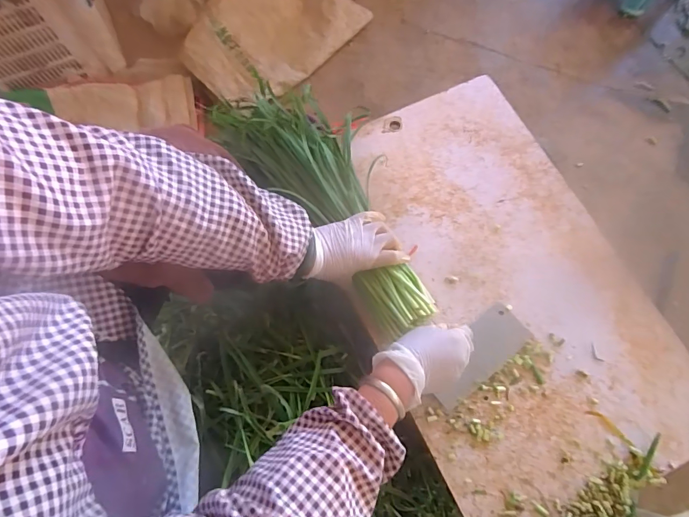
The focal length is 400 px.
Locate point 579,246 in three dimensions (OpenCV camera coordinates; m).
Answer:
(0.375, -0.017, 0.650)

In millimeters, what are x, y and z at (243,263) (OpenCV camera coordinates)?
(-115, 6, 449)

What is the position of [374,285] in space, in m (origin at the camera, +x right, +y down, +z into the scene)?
(0.040, 0.038, 0.550)

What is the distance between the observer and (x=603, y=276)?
2.070 feet

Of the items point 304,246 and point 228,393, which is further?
point 228,393

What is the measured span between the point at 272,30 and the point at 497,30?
0.675 m

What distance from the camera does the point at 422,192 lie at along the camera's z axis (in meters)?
0.674

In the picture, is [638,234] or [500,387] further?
[638,234]

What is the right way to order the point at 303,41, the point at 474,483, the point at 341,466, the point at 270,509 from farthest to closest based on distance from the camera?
the point at 303,41
the point at 474,483
the point at 341,466
the point at 270,509

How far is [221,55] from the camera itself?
1070mm

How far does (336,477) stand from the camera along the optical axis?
1.129 feet

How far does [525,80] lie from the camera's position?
1.187m

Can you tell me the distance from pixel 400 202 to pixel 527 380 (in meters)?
0.330

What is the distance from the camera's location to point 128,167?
0.338m

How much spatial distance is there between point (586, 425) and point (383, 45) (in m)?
1.099

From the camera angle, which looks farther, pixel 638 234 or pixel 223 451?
pixel 638 234

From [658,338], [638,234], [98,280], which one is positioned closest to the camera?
[98,280]

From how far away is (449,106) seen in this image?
736 mm

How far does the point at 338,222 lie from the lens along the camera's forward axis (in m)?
0.560

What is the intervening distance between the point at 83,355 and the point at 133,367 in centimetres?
22.4

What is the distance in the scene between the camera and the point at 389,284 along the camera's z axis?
0.541 m

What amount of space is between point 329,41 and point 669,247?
1039 mm

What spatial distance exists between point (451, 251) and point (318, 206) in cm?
22.3
